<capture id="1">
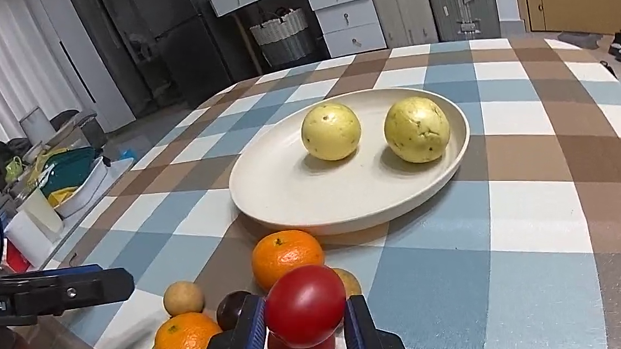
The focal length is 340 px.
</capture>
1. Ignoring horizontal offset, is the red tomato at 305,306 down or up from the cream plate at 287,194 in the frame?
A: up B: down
B
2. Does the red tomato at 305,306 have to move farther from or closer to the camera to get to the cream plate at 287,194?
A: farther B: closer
A
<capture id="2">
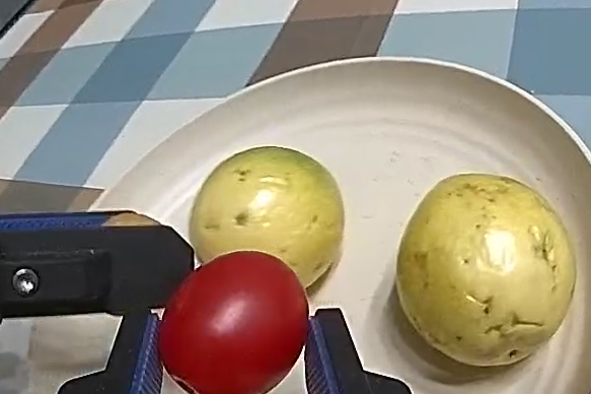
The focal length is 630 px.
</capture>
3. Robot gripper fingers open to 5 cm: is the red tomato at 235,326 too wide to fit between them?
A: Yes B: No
B
